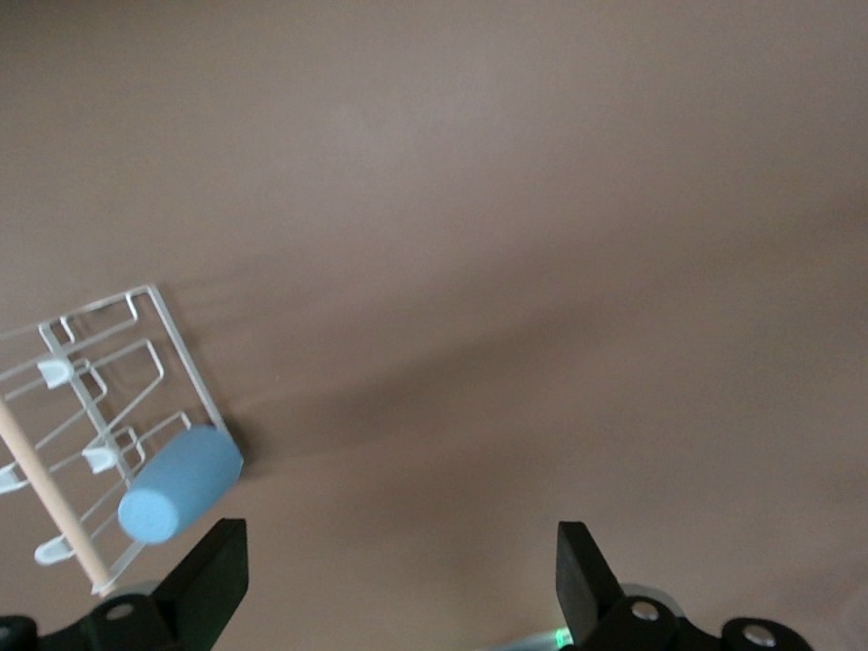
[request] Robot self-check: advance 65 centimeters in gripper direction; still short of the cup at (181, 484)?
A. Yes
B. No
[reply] B.
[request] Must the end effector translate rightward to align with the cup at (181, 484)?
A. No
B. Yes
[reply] A.
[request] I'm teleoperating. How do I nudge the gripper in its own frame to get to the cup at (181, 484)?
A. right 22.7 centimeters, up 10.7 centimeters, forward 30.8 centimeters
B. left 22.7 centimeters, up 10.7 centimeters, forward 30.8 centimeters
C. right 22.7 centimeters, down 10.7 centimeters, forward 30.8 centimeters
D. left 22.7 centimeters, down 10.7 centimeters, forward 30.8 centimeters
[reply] D.
